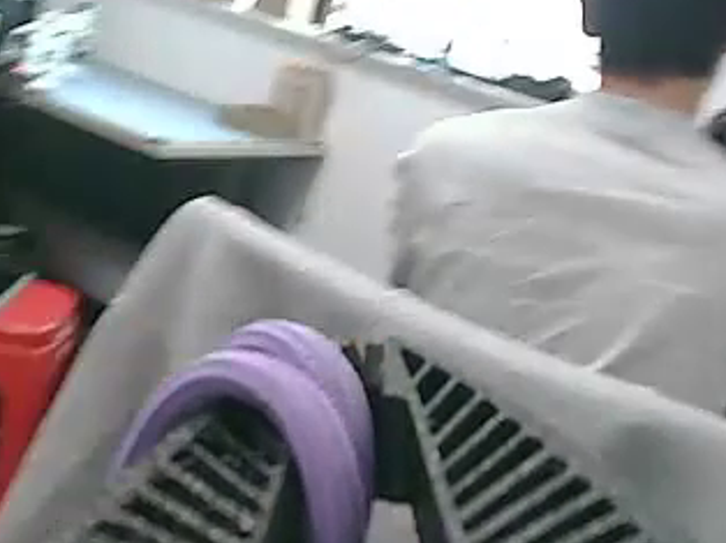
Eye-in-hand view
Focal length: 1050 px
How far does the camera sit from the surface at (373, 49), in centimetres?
Maybe 232.1 cm.
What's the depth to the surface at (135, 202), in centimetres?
Approximately 254.8 cm.
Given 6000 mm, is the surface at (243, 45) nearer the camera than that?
Yes
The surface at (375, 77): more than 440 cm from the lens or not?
No
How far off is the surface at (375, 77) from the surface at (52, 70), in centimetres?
My estimate is 82.1 cm.
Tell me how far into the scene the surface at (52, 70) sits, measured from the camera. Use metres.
2.564 m.
